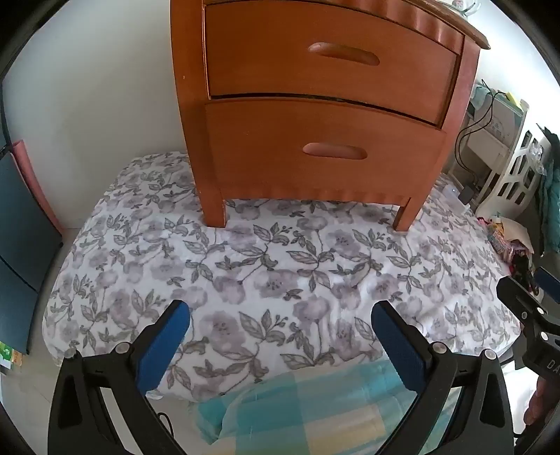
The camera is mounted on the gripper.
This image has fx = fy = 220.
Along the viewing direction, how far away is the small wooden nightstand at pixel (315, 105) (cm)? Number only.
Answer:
24.3
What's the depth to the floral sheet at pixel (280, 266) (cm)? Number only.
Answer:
38.7
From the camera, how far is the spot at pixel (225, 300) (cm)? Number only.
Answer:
34.1
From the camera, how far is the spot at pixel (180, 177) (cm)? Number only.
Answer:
53.8
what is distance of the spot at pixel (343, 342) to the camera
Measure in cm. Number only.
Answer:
30.1
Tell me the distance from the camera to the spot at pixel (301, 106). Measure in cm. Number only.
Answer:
24.5
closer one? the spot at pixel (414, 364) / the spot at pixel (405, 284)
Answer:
spot at pixel (414, 364)
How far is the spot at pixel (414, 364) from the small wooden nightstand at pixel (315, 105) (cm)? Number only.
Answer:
29.2
